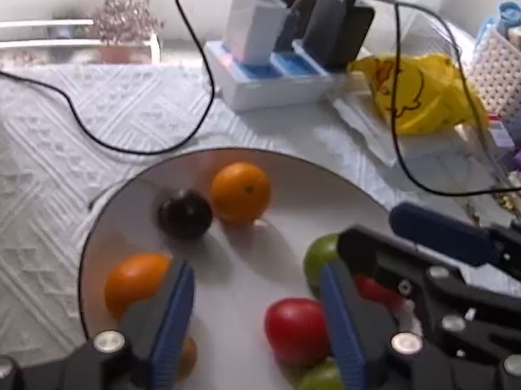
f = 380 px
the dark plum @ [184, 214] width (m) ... 0.026
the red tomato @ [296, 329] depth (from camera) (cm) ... 14.8
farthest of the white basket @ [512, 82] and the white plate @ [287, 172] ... white basket
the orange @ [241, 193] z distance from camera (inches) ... 7.7
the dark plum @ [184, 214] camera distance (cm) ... 18.5
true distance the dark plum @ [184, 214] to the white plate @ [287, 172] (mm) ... 74
